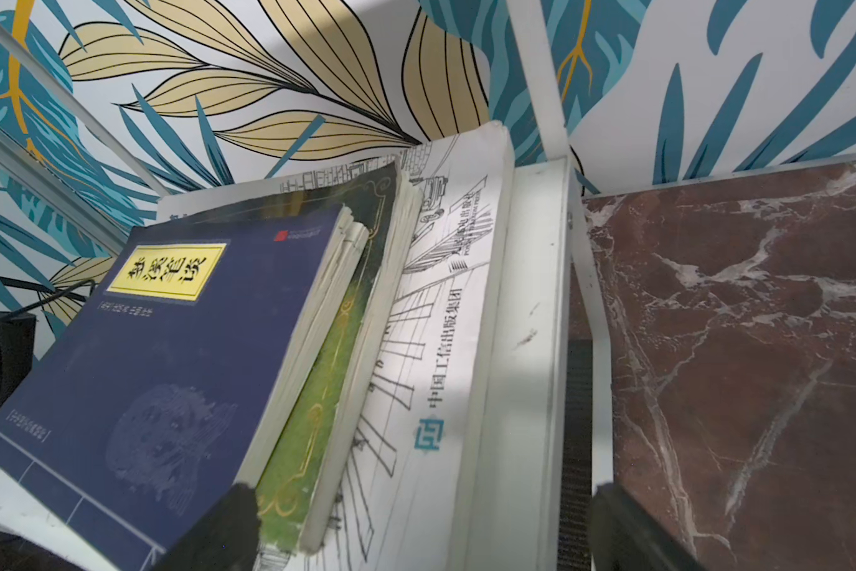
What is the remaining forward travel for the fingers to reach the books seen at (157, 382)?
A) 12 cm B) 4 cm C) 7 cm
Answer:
C) 7 cm
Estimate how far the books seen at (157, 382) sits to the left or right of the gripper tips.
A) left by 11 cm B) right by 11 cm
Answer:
A) left by 11 cm
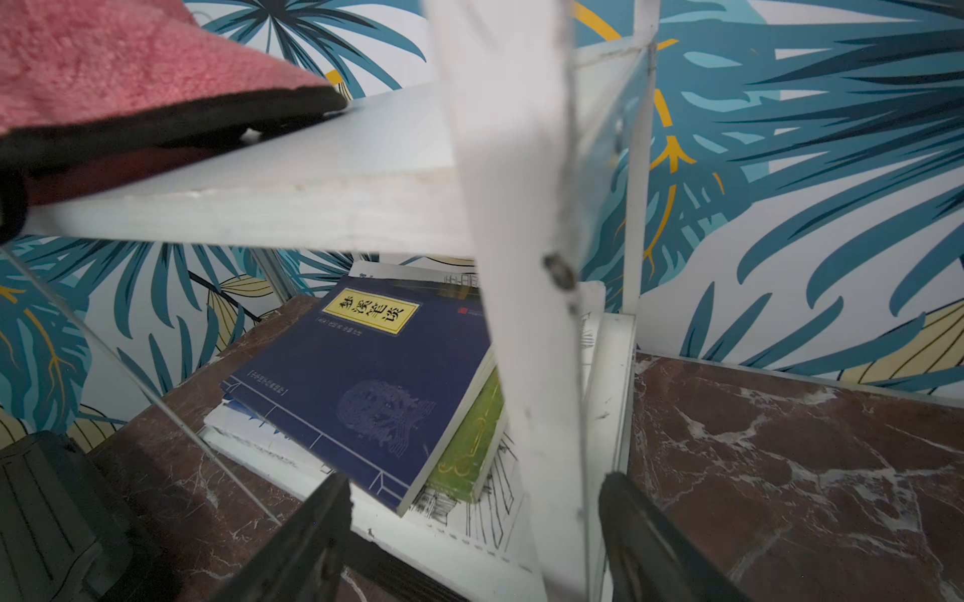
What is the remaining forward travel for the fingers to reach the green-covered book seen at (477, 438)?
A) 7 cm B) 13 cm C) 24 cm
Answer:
A) 7 cm
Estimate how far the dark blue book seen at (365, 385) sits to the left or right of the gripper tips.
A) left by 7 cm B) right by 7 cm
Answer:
A) left by 7 cm
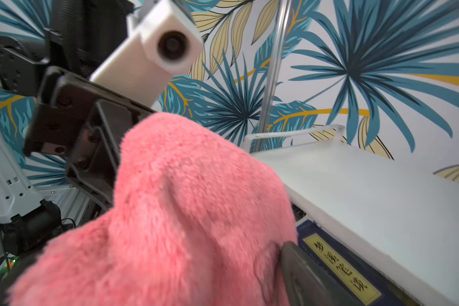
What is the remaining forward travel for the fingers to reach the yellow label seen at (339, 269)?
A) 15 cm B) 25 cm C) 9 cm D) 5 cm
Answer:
C) 9 cm
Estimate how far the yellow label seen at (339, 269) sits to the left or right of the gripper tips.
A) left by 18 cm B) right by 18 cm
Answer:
B) right by 18 cm
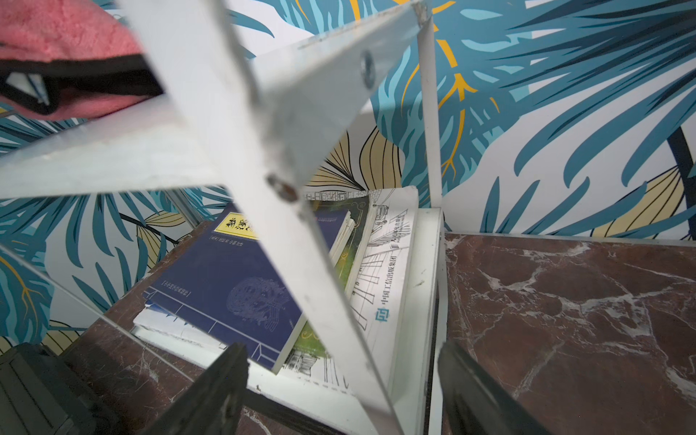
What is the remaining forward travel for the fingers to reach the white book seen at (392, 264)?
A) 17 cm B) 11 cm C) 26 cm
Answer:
B) 11 cm
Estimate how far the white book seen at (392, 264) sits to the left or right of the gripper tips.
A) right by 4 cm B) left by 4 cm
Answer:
A) right by 4 cm
